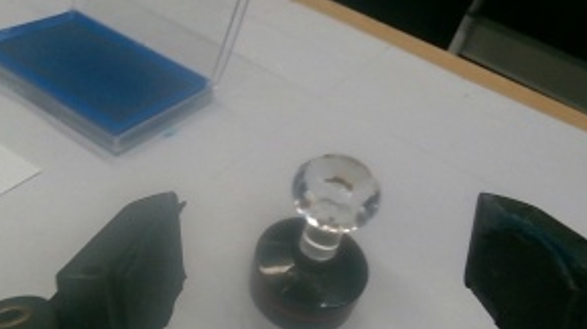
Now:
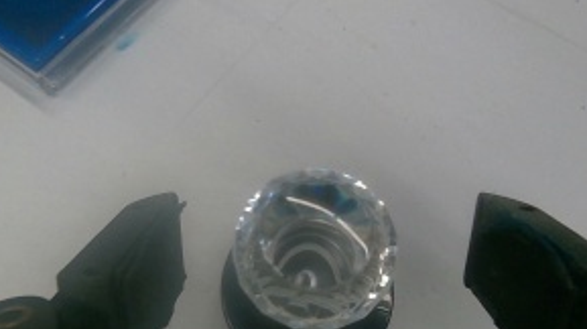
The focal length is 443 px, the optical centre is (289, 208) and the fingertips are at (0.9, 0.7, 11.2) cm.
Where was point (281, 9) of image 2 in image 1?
[277, 127]
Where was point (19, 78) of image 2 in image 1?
[95, 145]
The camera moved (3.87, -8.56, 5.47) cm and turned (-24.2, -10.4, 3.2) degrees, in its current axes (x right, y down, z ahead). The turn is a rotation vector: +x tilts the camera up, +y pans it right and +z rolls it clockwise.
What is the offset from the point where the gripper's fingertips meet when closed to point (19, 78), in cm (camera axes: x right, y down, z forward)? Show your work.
In image 1: (95, 145)
Lens distortion: small
Without the rotation = (95, 145) rotated by (24.2, 10.4, -3.2) degrees = (154, -49)
Disparity in x = 154 - 19 = 135 px
Pixels from centre = 154 - 289 = -135 px
Depth = (focal length * move right - pixels from centre * move ahead) / disparity = (443 * 3.87 - (-135) * 5.47) / 135 = (1714.41 - (-738.45)) / 135 = 2452.86 / 135 = 18.2 cm
Right of the camera ~ -11.3 cm
Down from the camera ~ -5.4 cm
From the fingertips = (right, down, depth) - fingertips = (-11.3, -5.4, 18.2) - (0.9, 0.7, 11.2) = (-12.2, -6.1, 7.0) cm
Would the fingertips close on that exact spot? no
